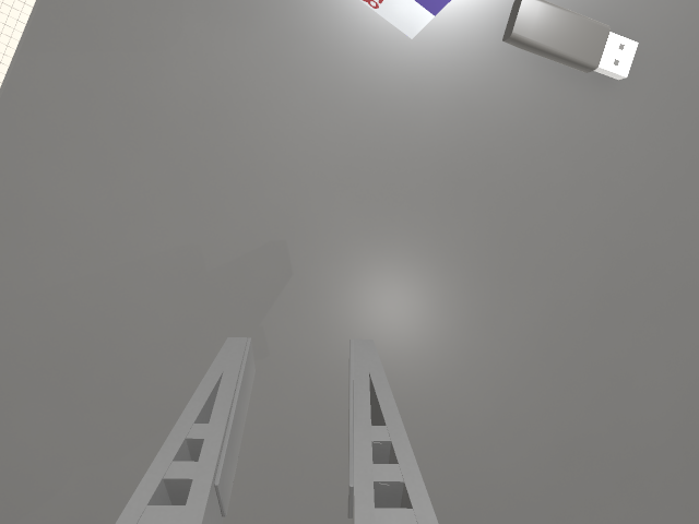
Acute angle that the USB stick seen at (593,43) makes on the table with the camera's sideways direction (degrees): 16
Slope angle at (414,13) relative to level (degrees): 90
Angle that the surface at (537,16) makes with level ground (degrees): 0
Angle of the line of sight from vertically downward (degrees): 12
